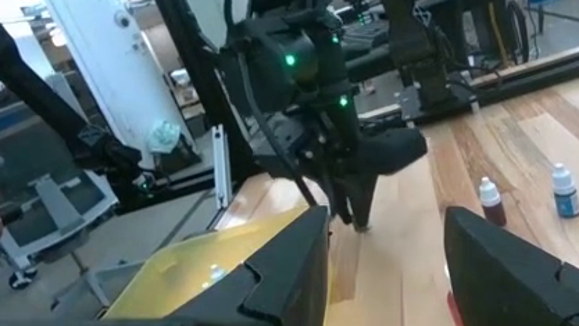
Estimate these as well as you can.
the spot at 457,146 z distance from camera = 0.609 m
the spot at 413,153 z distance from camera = 0.402 m
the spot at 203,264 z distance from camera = 0.488 m
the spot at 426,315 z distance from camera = 0.342 m
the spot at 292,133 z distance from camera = 0.413 m
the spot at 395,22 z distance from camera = 0.632 m
